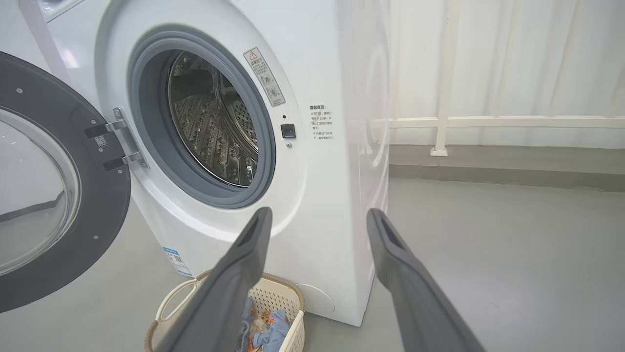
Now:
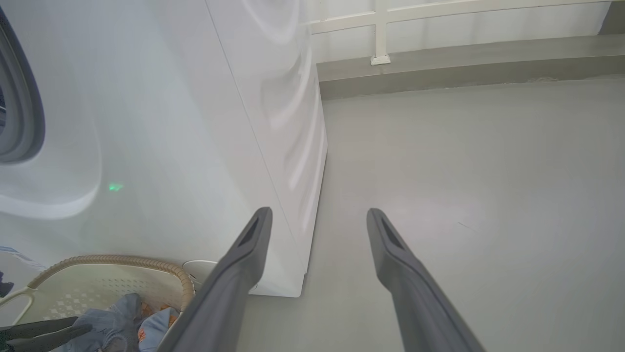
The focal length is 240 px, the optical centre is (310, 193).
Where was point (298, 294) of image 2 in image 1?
[358, 324]
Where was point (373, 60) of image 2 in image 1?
[432, 152]
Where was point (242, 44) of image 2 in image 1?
[365, 181]
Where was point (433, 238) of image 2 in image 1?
[466, 306]
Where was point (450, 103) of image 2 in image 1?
[498, 198]
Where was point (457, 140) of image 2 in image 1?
[499, 231]
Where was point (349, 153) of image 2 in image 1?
[406, 226]
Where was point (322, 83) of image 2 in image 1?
[390, 165]
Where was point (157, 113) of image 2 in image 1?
[330, 212]
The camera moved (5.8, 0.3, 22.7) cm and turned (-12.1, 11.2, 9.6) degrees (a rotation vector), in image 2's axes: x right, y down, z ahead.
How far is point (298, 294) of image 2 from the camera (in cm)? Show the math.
Match in image 1: (358, 324)
Lens distortion: small
With the camera's turn undone = (358, 324) rotated by (12.1, -11.2, -9.6) degrees = (323, 257)
Parallax in y = 257 - 294 = -37 px
Pixels from centre = 257 - 193 = 64 px
Depth = (focal length * move down - pixels from centre * move ahead) / parallax = (240 * 0.3 - 64 * 22.7) / (-37) = (72 - 1452.8) / (-37) = -1380.8 / (-37) = 37.3 cm
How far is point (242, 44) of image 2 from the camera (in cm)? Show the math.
Match in image 1: (365, 181)
Lens distortion: small
With the camera's turn undone = (365, 181) rotated by (12.1, -11.2, -9.6) degrees = (311, 125)
Parallax in y = 125 - 44 = 81 px
Pixels from centre = 125 - 193 = -68 px
Depth = (focal length * move down - pixels from centre * move ahead) / parallax = (240 * 0.3 - (-68) * 22.7) / 81 = (72 - (-1543.6)) / 81 = 1615.6 / 81 = 19.9 cm
